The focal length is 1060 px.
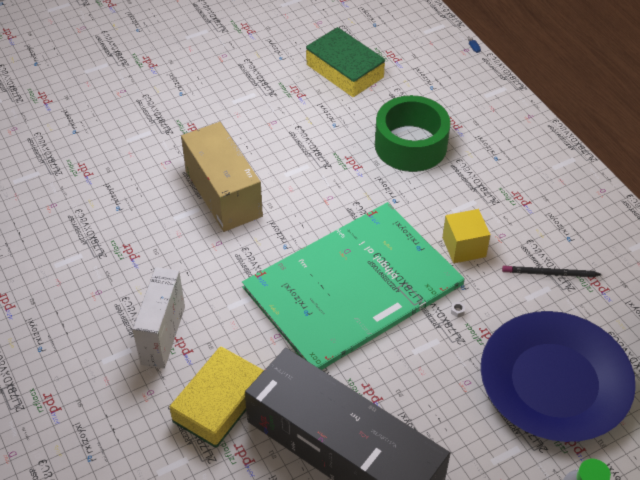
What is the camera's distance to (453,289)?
1309mm

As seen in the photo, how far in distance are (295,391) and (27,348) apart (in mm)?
343

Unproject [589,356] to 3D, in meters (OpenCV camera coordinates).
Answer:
(0.317, 0.137, 1.243)

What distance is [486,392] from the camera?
119.7 cm

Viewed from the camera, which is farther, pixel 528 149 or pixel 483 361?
pixel 528 149

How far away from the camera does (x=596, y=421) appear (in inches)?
46.46

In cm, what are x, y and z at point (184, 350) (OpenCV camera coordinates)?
(-16.1, 13.1, 125.4)

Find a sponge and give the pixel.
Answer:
[215,397]

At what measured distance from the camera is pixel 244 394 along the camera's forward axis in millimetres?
1177

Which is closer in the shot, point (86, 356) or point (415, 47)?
point (86, 356)

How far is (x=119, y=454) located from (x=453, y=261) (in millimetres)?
475

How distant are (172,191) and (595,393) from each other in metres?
0.604

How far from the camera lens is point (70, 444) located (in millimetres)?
1174

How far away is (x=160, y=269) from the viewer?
123.8 cm

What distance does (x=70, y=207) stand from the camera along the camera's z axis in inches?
55.04

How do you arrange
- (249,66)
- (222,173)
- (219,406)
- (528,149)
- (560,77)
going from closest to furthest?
(219,406)
(222,173)
(528,149)
(249,66)
(560,77)

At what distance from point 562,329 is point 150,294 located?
489mm

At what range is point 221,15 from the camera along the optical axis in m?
1.655
